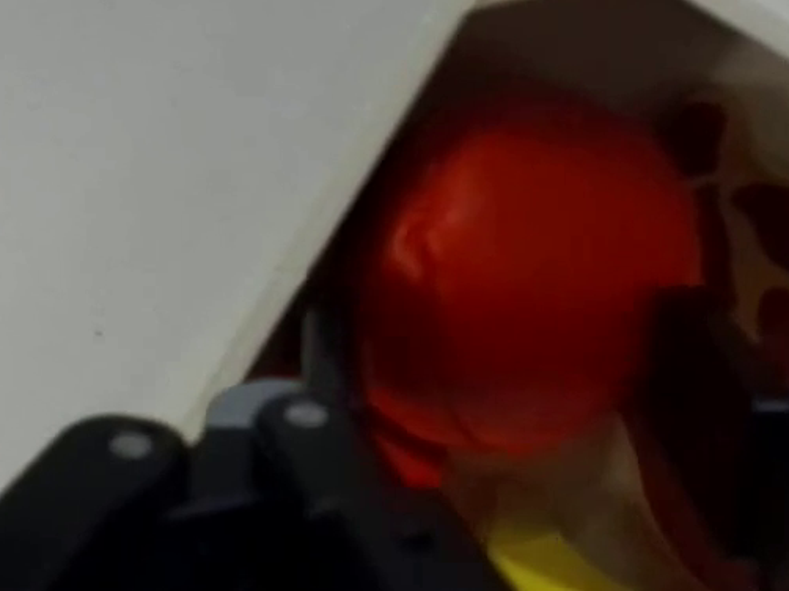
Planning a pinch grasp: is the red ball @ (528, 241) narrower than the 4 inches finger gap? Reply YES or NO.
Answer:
YES
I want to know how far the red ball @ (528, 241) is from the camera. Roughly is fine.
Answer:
6 inches
